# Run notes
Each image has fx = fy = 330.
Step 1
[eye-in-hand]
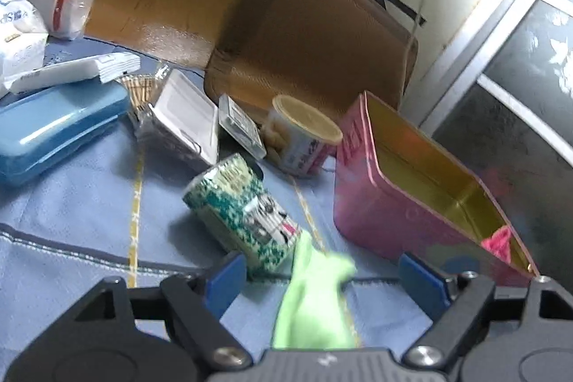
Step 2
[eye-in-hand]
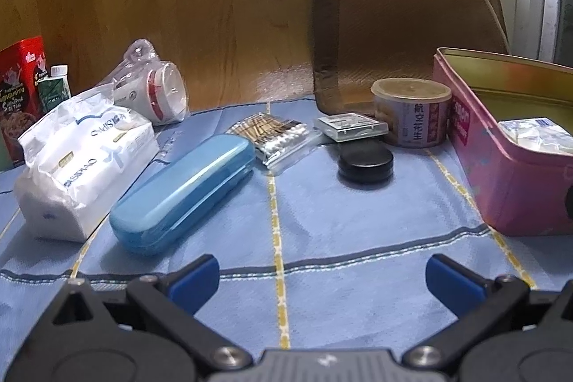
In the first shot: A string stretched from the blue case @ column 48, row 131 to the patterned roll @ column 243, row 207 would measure 0.137 m.
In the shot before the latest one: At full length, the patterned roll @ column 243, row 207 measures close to 0.076 m.
